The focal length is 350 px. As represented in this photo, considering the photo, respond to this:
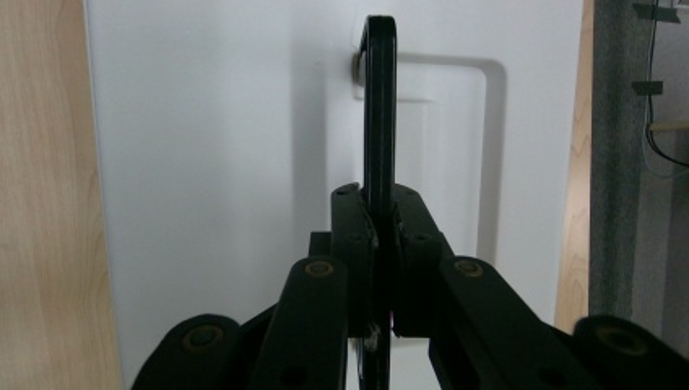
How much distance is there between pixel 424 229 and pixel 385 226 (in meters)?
0.012

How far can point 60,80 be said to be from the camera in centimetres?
24.9

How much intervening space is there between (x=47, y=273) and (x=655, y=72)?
1.652m

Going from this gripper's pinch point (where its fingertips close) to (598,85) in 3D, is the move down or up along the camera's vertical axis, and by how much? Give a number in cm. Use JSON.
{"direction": "up", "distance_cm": 36.2}

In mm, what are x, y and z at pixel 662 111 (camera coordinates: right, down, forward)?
(1104, -289, 1216)

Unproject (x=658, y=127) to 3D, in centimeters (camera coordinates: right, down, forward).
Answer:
(107.8, -22.9, 120.0)

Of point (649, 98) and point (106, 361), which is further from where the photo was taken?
point (649, 98)

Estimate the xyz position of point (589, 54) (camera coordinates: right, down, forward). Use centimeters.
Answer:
(25.7, -14.7, 36.7)

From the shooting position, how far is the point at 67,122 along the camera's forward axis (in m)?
0.252

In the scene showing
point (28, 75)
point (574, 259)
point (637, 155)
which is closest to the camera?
point (28, 75)

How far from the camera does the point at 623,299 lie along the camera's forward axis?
49.19 inches

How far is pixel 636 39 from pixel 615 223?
61.4 centimetres

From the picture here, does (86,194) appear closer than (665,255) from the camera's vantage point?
Yes

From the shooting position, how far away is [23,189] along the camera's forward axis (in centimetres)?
25.0

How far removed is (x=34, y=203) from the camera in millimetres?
252

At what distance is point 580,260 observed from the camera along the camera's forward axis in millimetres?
391

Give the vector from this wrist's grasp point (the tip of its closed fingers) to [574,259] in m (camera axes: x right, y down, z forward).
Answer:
(0.246, 0.065, 0.276)

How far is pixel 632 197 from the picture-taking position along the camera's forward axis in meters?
1.216

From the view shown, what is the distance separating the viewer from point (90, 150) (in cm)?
25.8

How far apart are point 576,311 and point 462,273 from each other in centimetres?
42.1

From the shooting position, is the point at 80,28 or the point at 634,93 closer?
the point at 80,28

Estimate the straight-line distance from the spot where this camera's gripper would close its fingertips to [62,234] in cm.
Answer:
26.2

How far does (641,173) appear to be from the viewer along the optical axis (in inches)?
47.91

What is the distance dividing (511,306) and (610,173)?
142.1 centimetres

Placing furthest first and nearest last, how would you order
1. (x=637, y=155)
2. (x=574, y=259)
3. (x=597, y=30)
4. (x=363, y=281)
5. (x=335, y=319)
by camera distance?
(x=637, y=155) → (x=597, y=30) → (x=574, y=259) → (x=363, y=281) → (x=335, y=319)

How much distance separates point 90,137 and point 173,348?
0.874 feet

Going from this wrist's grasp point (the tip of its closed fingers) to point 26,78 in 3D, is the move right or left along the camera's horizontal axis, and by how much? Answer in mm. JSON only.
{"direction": "left", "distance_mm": 229}
